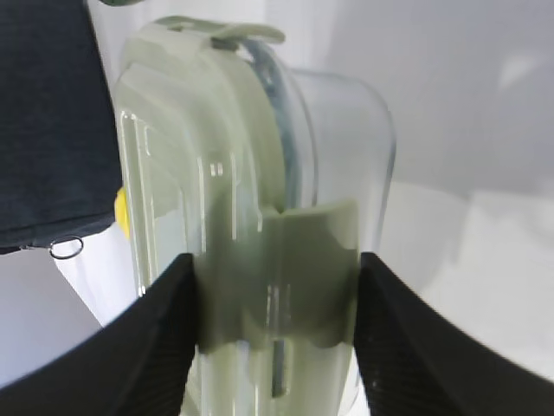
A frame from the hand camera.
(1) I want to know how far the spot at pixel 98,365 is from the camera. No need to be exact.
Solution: 7 centimeters
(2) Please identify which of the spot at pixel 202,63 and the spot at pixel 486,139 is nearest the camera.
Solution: the spot at pixel 202,63
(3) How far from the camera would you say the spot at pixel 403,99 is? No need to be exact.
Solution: 15 centimeters
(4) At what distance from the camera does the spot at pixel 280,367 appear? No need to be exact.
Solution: 10 centimeters
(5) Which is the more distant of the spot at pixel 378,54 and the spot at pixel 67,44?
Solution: the spot at pixel 67,44
